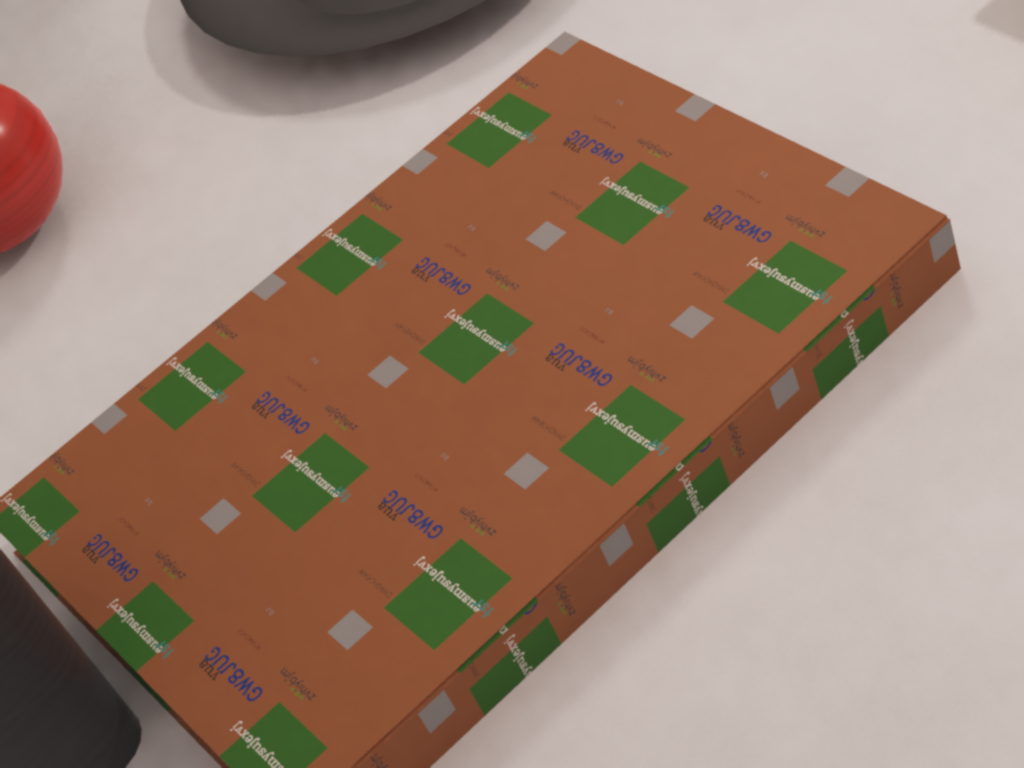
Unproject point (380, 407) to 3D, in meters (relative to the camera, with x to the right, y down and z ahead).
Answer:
(-0.036, 0.007, 0.569)

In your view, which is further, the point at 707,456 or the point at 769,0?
the point at 769,0

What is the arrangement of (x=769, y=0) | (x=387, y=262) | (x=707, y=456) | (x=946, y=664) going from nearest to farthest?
1. (x=946, y=664)
2. (x=707, y=456)
3. (x=387, y=262)
4. (x=769, y=0)

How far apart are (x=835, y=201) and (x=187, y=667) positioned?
0.216 metres

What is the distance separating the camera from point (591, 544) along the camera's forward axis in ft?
1.684

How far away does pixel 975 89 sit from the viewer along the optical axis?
0.609m

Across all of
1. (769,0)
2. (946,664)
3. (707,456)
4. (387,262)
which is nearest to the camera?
(946,664)

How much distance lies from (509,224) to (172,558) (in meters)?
0.139

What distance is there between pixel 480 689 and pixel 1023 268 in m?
0.188

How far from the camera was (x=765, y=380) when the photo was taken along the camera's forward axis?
0.531 metres

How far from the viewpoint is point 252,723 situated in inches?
20.04

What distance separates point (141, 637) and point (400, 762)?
0.276 ft

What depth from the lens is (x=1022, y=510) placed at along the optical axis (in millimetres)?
505

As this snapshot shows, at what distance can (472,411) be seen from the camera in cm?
55.7

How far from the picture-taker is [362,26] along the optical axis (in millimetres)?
708

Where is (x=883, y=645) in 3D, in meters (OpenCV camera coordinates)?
(0.089, 0.063, 0.492)

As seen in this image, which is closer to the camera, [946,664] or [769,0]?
[946,664]

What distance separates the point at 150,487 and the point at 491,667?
125mm

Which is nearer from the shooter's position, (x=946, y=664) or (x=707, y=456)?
(x=946, y=664)

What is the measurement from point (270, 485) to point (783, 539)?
141mm

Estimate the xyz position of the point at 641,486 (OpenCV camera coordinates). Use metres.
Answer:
(0.033, 0.026, 0.521)

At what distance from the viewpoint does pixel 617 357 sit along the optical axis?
553mm

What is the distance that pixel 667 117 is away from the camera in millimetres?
612
